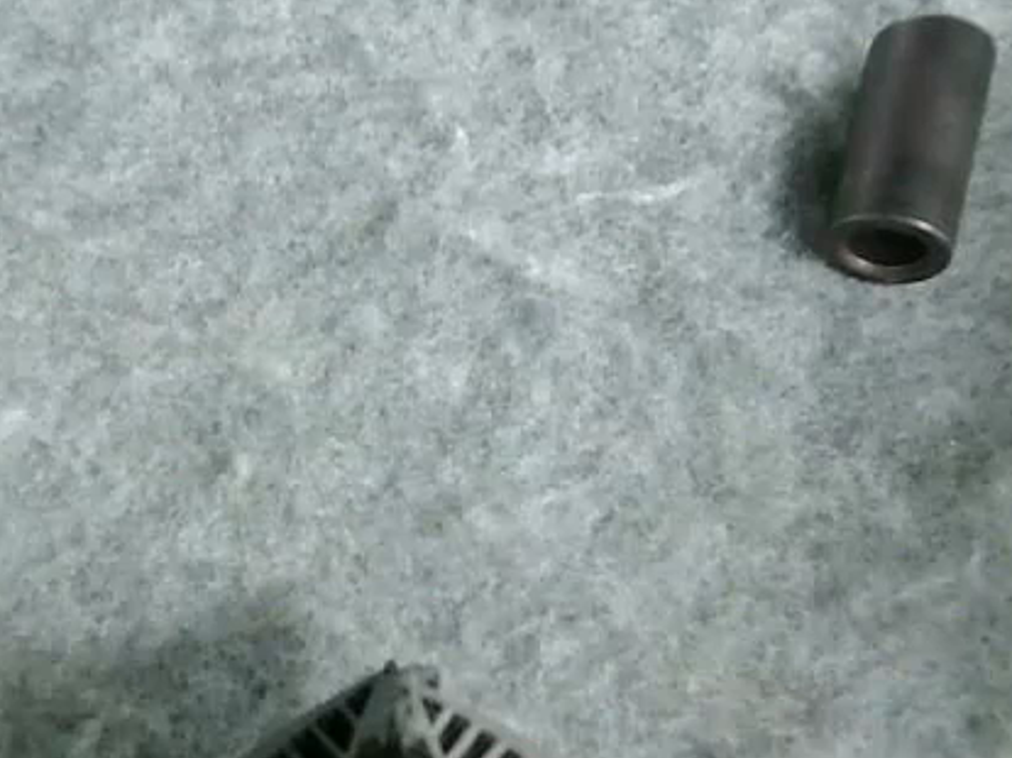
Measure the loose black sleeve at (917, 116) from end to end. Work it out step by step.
True size ≈ 3.7 cm
Edge pixels: (877, 281), (942, 15)
Size in pixels = √((942 − 877)² + (281 − 15)²) = 274 px
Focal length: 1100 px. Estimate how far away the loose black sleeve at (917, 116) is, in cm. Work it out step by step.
Depth = focal length × true size ÷ size in pixels = 1100 × 3.7 ÷ 274 = 14.9 cm
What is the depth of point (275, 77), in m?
0.170
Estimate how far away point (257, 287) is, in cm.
16.2
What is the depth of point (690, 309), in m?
0.160
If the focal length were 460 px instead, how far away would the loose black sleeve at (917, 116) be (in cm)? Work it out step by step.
Depth = focal length × true size ÷ size in pixels = 460 × 3.7 ÷ 274 = 6.2 cm
